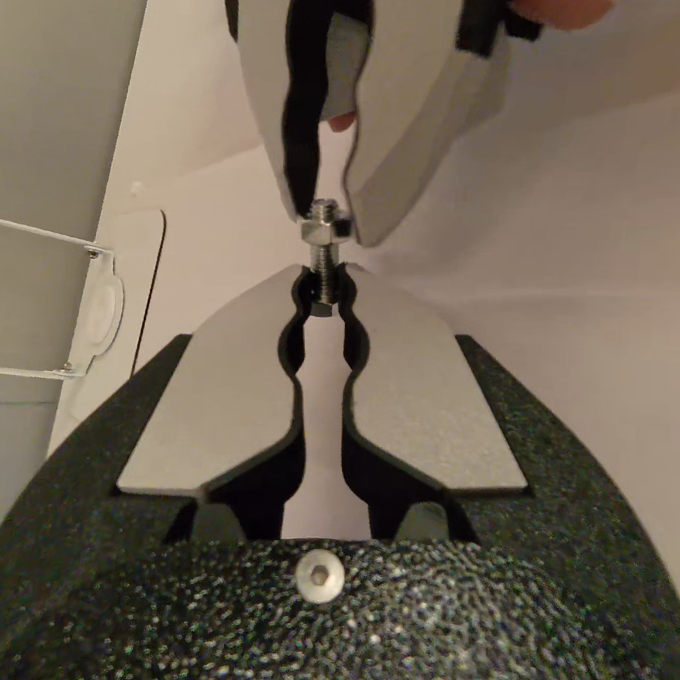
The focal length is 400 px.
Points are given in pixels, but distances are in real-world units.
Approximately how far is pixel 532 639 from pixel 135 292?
404 millimetres

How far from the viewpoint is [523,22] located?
96 mm

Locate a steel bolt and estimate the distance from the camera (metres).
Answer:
(320, 266), 0.126 metres

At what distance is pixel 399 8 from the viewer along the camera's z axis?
0.266 ft

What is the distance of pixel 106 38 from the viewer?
474 mm

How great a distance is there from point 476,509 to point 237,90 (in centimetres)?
35.9

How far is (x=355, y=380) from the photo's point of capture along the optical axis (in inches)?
3.36

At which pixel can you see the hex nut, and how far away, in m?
(318, 230), 0.117 m

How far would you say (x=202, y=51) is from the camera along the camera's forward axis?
0.369 meters

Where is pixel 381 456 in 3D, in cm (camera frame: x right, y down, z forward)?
(0.7, 1.9, 7.1)

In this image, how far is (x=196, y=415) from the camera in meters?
0.076

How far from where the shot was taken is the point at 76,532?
0.059m

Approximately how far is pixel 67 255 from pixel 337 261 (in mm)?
490

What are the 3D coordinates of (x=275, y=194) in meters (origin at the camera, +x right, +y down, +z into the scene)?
(-0.045, -0.100, 0.263)

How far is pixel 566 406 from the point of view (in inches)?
5.64

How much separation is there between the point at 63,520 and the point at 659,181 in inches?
7.10
